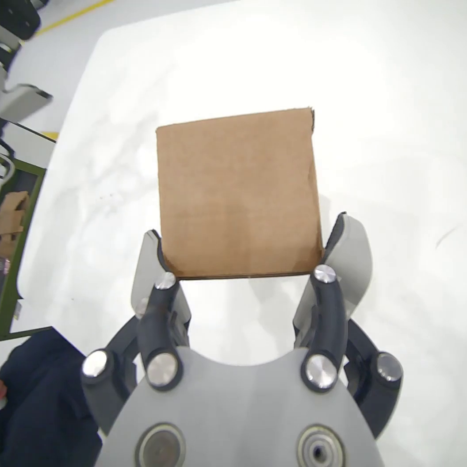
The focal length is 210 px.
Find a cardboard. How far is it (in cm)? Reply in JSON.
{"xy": [237, 182], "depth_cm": 10.2}
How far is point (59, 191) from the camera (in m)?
0.388
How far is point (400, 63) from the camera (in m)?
0.215
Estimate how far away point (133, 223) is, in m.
0.314
